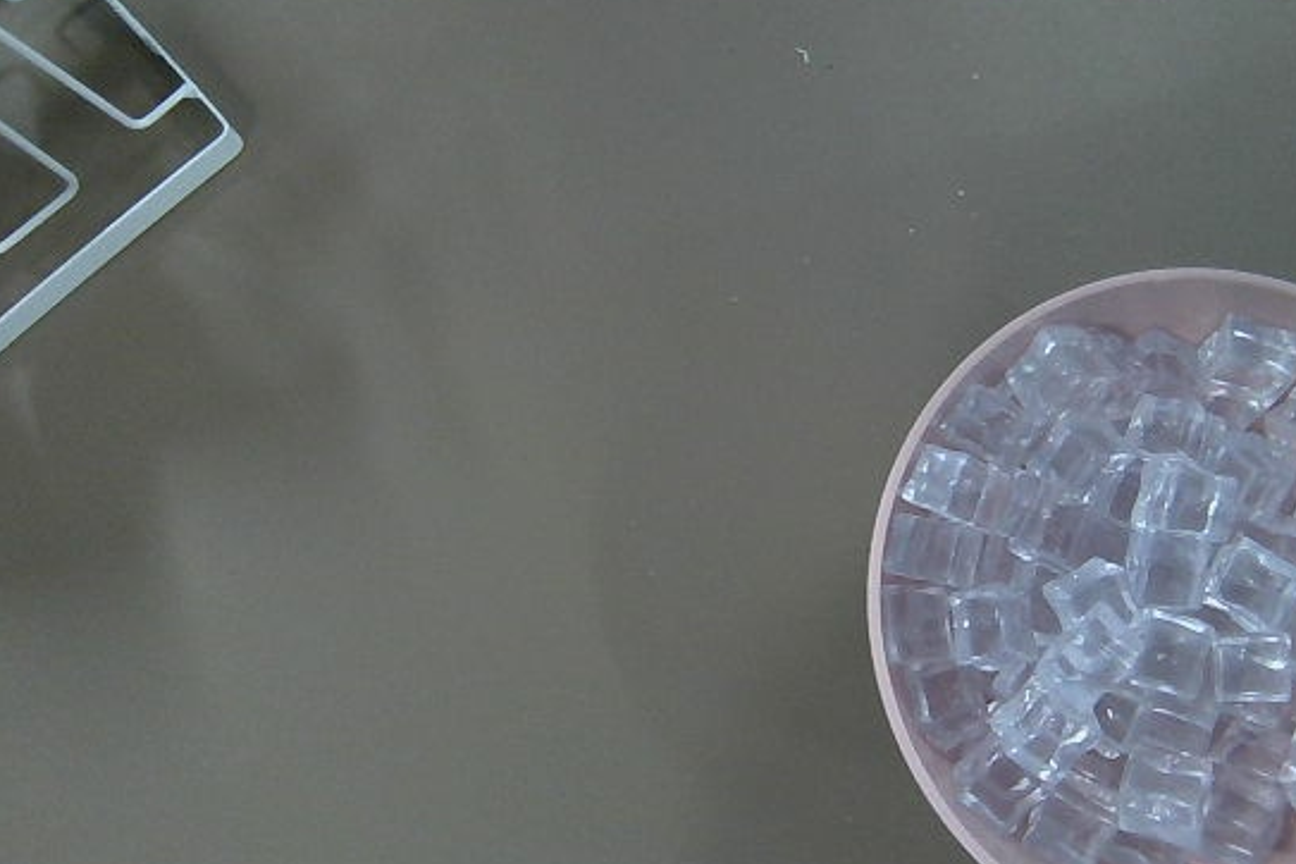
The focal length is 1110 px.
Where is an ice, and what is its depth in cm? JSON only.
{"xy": [1251, 581], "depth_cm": 35.4}
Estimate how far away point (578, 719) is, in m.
0.41
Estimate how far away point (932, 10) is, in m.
0.45
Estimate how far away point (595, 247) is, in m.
0.43
